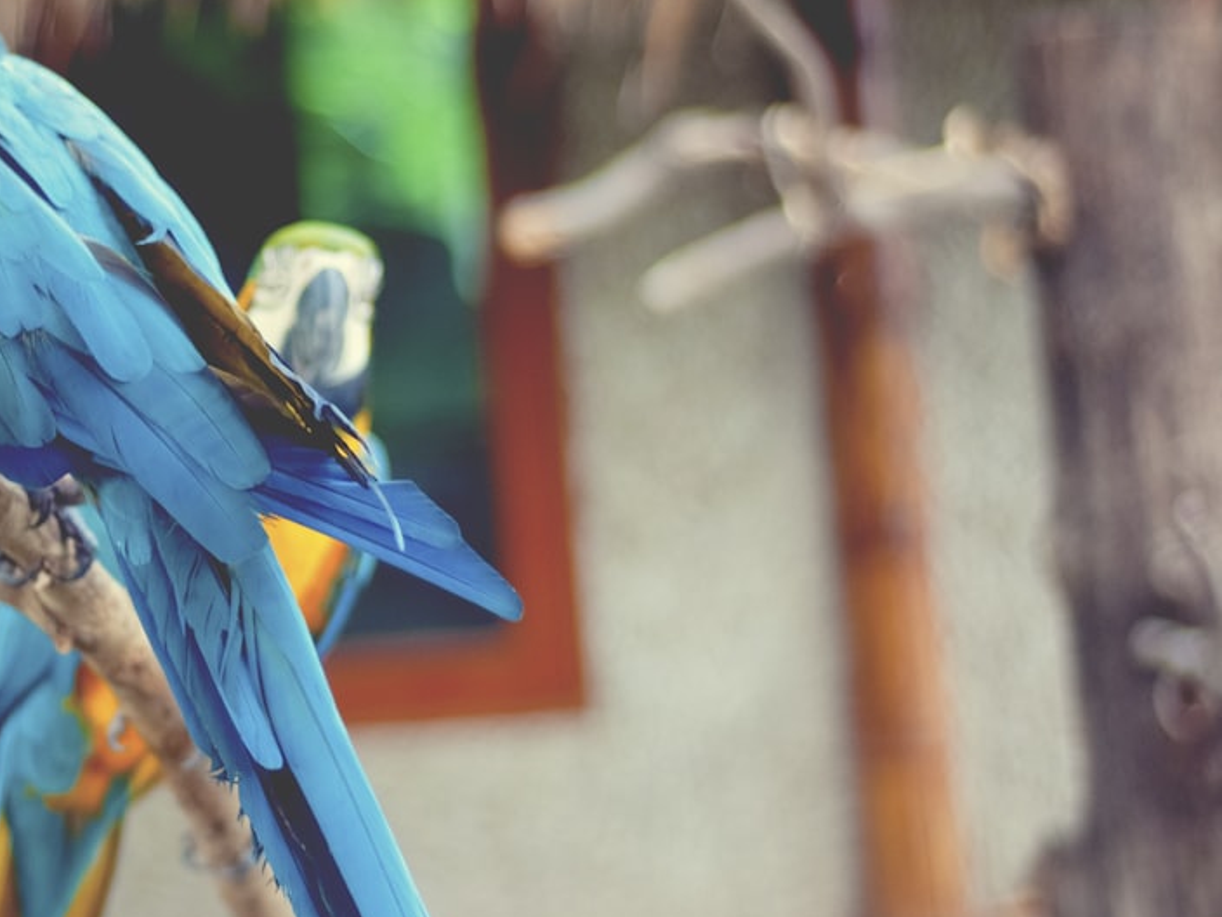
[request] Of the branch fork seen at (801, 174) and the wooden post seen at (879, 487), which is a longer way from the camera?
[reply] The wooden post
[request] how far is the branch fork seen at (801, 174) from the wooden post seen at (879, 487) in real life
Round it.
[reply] 0.6 m
